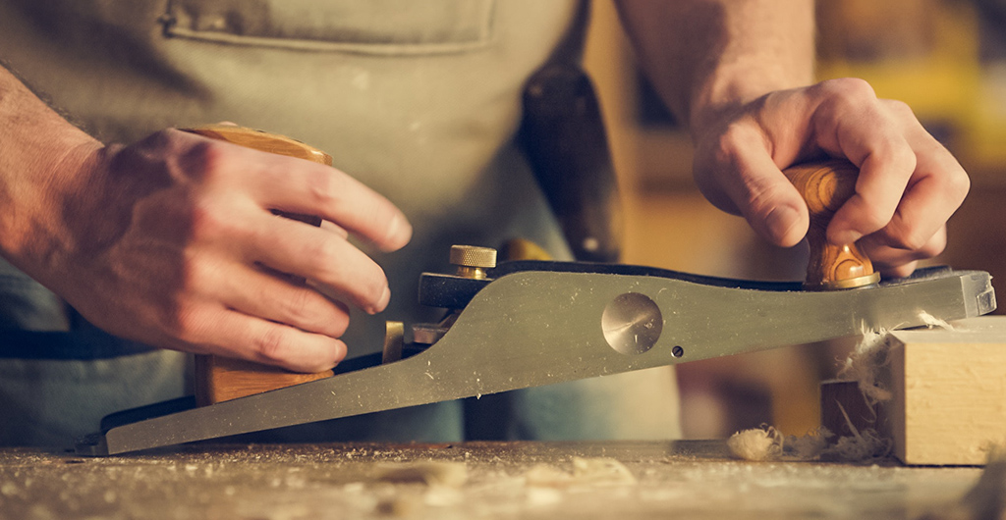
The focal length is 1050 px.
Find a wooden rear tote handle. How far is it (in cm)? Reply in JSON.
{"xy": [244, 372], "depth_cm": 41.4}
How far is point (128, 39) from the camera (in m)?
0.54
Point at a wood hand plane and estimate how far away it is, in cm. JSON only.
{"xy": [577, 331], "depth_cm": 40.9}
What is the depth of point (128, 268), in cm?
41.7
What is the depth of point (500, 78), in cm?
61.9
